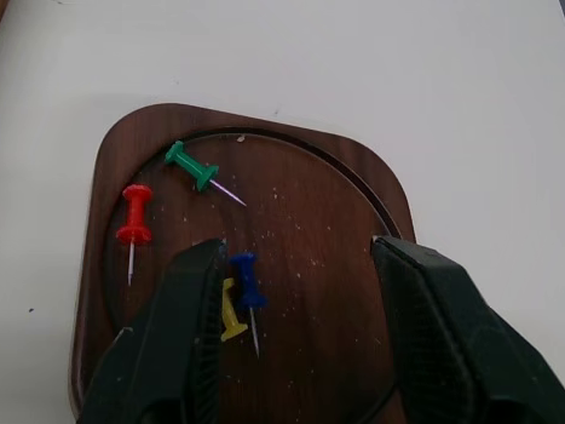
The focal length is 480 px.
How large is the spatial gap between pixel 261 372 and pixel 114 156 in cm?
6.2

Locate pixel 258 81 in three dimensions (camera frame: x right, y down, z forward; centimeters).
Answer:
(-0.8, -4.4, 16.0)

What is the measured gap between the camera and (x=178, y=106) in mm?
128

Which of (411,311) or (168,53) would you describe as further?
(168,53)

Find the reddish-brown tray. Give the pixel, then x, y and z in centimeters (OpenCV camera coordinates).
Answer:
[336, 406], at (1.3, 4.6, 11.3)

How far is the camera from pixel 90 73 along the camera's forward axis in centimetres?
13.2

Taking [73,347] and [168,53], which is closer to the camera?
[73,347]

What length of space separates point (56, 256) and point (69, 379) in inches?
1.14

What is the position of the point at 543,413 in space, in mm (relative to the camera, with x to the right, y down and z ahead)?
(31, 24, 58)

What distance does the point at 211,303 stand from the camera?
0.073m

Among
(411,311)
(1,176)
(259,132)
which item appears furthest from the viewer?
(259,132)

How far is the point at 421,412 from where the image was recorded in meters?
0.075

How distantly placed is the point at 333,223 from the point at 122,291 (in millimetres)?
61

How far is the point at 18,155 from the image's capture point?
113 mm

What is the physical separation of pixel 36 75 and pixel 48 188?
0.034 m

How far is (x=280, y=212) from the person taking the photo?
130 mm

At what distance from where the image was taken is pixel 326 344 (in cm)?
11.9

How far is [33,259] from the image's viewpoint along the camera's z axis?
4.12 inches
